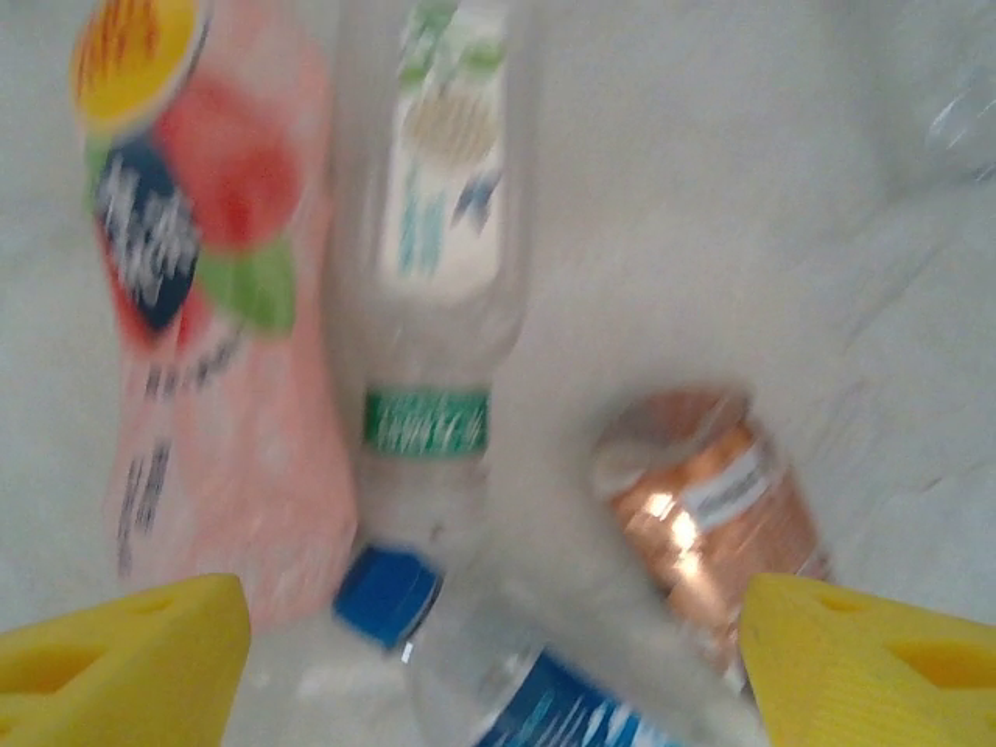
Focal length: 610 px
<question>If the copper bottle at column 708, row 498 had to be moved to sit on the centre marker, should it go right or left?</question>
<answer>Left</answer>
<question>A curtain is lowered over the photo from its top edge. Which of the pink bottle at column 218, row 312 or the blue-capped bottle at column 467, row 671 gets covered first?</question>
<answer>The pink bottle</answer>
<question>From the camera's perspective, should a hand pushing the pink bottle at column 218, row 312 sideways toward the gripper start on its right or left side?</question>
<answer>Left</answer>
<question>To get the blue-capped bottle at column 467, row 671 sliding away from the pink bottle at column 218, row 312, which side of it do I hit, right or left, camera view?</question>
<answer>Left</answer>
<question>Going by the picture, should the copper bottle at column 708, row 498 be shifted right or left to make it less off-centre?</question>
<answer>Left</answer>
